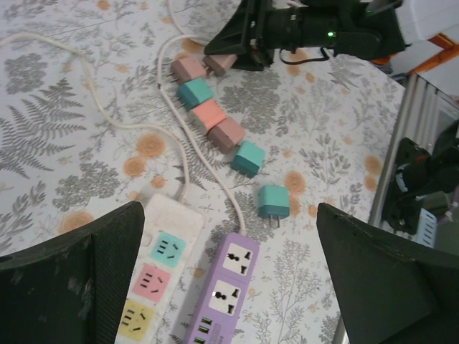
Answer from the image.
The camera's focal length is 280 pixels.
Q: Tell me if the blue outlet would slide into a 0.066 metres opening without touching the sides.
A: yes
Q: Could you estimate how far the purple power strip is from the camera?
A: 0.335 metres
